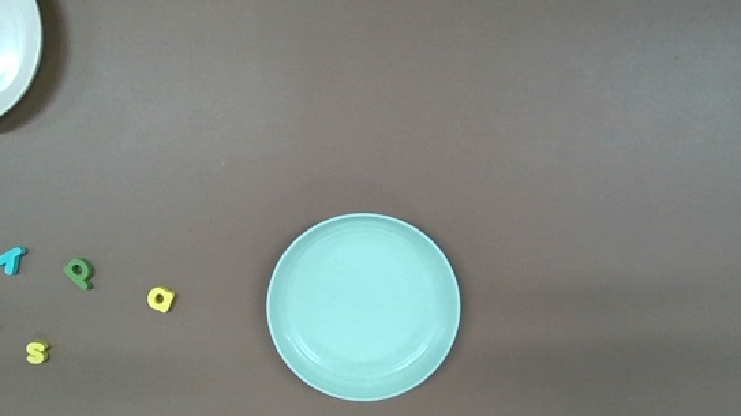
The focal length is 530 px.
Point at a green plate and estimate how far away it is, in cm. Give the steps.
Pixel: (362, 298)
Endpoints: (268, 306), (459, 306)
Apparent span = 459 - 268 = 191 px
Physical span ≈ 19.7 cm
Distance = focal length × physical span / apparent span = 530 × 19.7 / 191 = 54.7 cm
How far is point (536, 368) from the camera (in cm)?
57.2
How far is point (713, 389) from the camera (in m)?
0.571
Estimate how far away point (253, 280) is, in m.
0.566
